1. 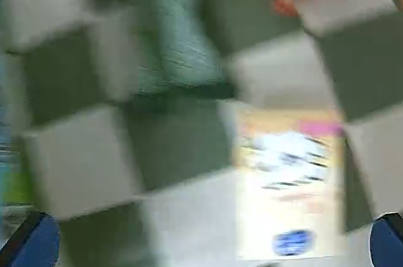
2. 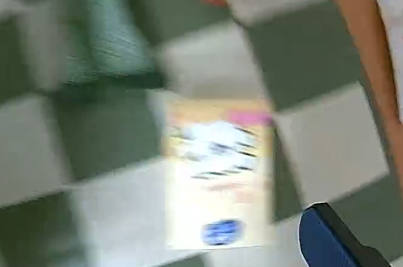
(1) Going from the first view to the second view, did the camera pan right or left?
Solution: right
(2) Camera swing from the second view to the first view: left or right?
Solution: left
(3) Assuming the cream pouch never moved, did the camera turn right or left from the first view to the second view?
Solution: right
